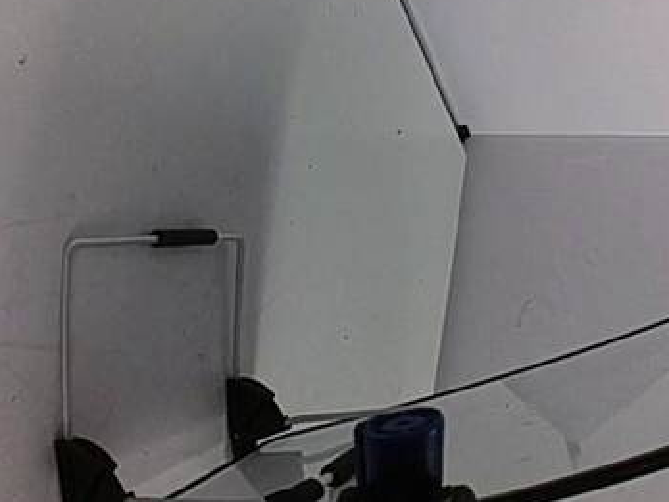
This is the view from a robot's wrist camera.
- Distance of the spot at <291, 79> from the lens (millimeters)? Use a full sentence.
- Along the camera's viewing axis, the spot at <291, 79> is 498 millimeters out.
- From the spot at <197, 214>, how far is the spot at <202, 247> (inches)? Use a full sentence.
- The straight-line distance between the spot at <197, 214> and the spot at <202, 247> is 0.9 inches.
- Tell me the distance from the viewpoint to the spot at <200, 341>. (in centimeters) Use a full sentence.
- The distance between the lens and the spot at <200, 341> is 41.1 centimeters.
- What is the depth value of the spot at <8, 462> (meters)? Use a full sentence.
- The spot at <8, 462> appears at a camera distance of 0.270 meters.
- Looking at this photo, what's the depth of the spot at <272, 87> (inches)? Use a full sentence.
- The camera sees the spot at <272, 87> at a depth of 18.6 inches.
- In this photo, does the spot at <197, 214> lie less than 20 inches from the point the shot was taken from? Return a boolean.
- true
